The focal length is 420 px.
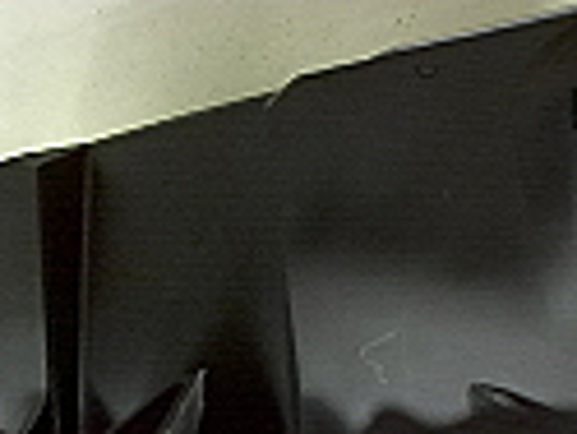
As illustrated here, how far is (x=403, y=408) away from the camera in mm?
224

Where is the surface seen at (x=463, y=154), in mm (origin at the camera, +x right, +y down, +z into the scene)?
(91, -32, 220)

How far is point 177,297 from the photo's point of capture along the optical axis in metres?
0.312

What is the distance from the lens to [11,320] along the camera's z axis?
0.314 metres

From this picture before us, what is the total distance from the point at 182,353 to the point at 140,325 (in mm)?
43

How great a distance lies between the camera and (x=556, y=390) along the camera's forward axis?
21.0 centimetres

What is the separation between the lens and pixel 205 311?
0.989 ft

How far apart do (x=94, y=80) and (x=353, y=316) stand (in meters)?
0.583

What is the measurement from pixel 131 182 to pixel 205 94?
0.904ft

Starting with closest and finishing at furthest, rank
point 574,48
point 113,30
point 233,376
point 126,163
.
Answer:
1. point 574,48
2. point 233,376
3. point 126,163
4. point 113,30

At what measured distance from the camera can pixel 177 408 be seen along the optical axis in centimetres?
10.9

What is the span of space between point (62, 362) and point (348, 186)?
0.843 ft

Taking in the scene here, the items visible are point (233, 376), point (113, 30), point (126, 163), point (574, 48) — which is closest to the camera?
point (574, 48)

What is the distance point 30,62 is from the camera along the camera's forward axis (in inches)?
26.10

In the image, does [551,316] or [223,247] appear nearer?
[551,316]

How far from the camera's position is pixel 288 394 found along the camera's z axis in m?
0.268

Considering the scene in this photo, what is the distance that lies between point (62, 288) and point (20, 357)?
2.29 inches

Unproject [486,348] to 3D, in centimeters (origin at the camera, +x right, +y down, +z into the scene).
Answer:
(10.1, 6.7, 21.7)

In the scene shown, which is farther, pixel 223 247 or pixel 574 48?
pixel 223 247

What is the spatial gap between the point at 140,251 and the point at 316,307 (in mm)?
163

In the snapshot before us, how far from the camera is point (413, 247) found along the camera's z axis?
227mm

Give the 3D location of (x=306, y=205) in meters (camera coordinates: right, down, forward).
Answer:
(0.010, -0.007, 0.243)

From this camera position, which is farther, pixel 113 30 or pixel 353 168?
pixel 113 30
